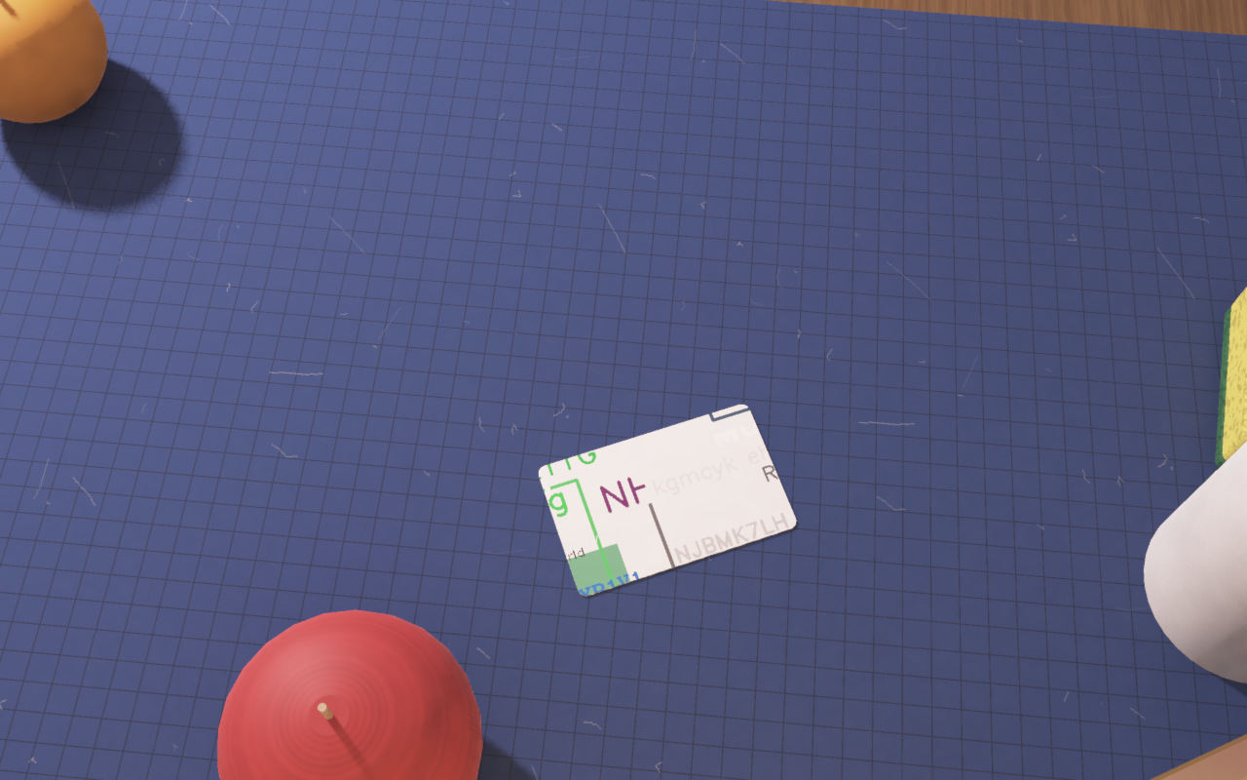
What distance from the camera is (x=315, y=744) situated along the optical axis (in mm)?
397

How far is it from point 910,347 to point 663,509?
121 mm

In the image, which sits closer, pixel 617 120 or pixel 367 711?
pixel 367 711

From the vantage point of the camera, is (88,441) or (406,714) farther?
(88,441)

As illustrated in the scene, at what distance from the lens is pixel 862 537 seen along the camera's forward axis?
1.659 feet

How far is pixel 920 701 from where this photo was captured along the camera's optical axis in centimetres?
47.9

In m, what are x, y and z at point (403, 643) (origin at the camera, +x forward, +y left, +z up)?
(0.422, 0.068, -0.079)

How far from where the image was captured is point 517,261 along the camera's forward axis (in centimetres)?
55.8

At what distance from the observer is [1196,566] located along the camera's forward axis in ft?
1.491

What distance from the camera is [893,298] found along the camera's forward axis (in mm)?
551

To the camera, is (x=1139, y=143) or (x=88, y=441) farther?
(x=1139, y=143)

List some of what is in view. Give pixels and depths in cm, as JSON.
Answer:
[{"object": "card", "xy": [665, 499], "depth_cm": 51.1}]

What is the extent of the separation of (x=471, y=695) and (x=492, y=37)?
311 mm

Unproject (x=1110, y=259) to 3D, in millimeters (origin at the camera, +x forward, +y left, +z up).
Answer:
(559, -201, 54)

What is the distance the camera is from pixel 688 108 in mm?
592

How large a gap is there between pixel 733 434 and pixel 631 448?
40 millimetres

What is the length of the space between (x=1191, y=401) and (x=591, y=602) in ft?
0.814

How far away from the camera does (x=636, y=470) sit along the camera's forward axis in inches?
20.34
